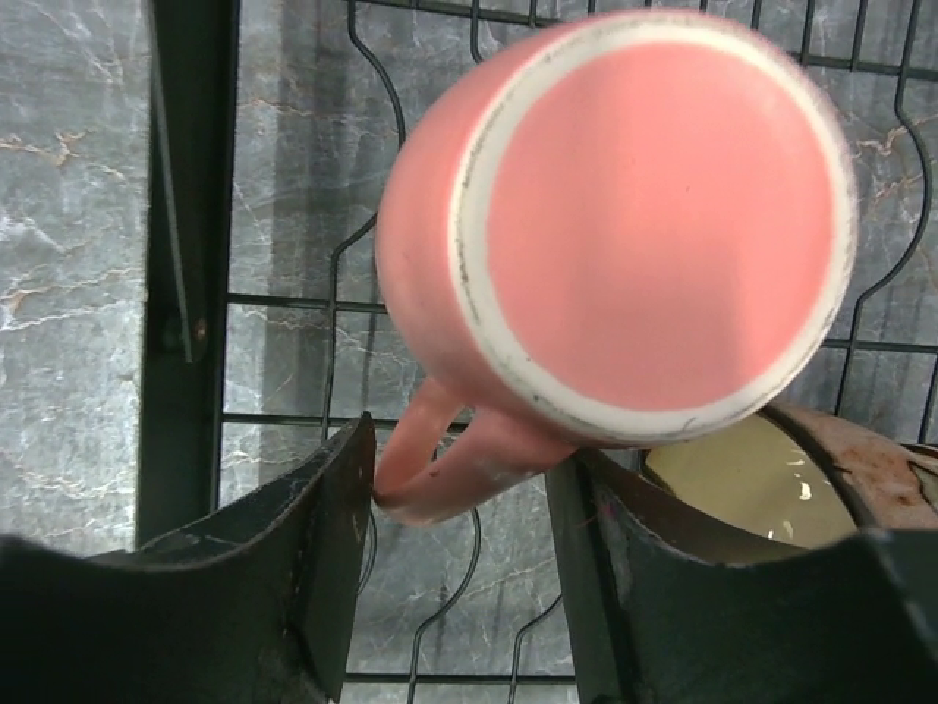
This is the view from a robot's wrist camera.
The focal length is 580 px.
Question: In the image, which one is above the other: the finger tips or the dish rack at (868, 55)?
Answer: the dish rack at (868, 55)

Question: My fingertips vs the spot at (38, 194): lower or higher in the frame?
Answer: lower

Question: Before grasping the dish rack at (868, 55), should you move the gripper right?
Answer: yes

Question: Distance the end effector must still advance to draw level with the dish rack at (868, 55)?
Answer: around 13.2 cm

